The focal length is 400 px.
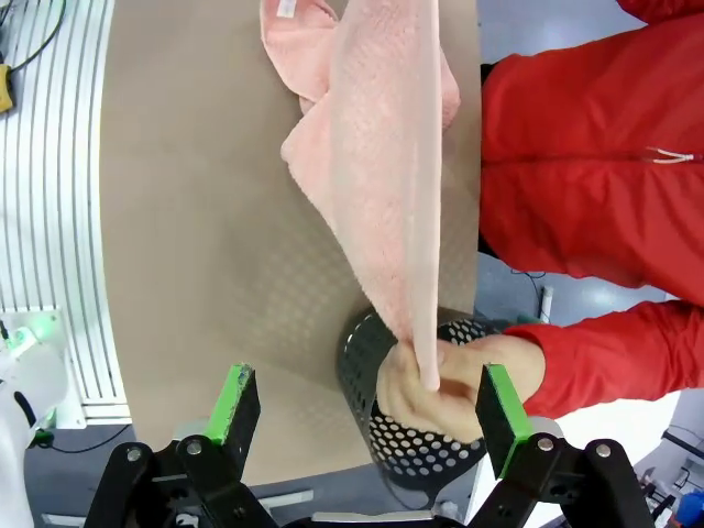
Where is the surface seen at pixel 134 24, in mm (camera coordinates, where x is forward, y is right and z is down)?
(420, -305, -345)

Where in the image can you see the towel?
(378,176)

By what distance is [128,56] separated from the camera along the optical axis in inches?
16.88

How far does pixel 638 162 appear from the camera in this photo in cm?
38.7

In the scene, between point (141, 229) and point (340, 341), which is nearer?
point (141, 229)

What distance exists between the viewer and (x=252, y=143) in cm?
51.7

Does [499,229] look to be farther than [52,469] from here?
No

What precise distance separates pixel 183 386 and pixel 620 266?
25.70 inches

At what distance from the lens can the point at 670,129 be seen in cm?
33.9

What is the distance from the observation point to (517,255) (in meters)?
0.685

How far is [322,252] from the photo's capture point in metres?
0.583

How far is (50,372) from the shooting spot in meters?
0.533

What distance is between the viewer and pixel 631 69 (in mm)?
372

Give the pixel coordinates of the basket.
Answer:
(413, 440)

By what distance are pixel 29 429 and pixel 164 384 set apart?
0.244 meters

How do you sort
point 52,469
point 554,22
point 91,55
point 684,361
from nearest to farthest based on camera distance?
1. point 684,361
2. point 91,55
3. point 52,469
4. point 554,22

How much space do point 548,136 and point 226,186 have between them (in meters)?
0.463

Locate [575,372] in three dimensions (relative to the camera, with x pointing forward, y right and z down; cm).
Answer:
(32.7, 21.1, 9.5)

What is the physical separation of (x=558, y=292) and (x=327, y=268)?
1.920 meters
